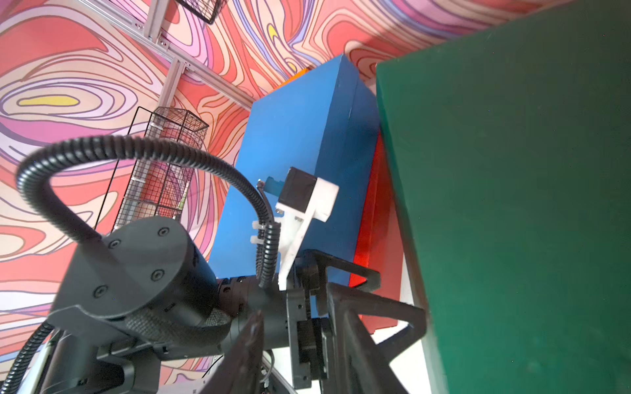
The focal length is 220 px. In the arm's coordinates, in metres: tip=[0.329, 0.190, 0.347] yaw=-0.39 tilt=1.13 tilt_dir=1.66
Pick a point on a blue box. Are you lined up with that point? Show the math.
Blue box: pixel (290, 136)
Spot straight below the gripper: (394, 321)
Gap right in the picture ≈ -0.131 m
Gap up in the picture ≈ 0.236 m
Picture right, in the arm's axes = (cos(yaw), sin(yaw)) = (cos(-0.39), sin(-0.39)) = (0.925, -0.380)
Picture up, in the arm's axes = (-sin(yaw), cos(yaw)) = (0.380, 0.925)
Move = gap right × picture right + gap up × picture up = -0.131 × (0.925, -0.380) + 0.236 × (0.380, 0.925) = (-0.031, 0.268) m
Goal = tip + move = (0.329, 0.190) + (-0.031, 0.268) = (0.298, 0.458) m
Length of the move = √((-0.031)² + 0.268²) = 0.270 m
Lined up (within 0.02 m)? 0.270 ≥ 0.02, so no
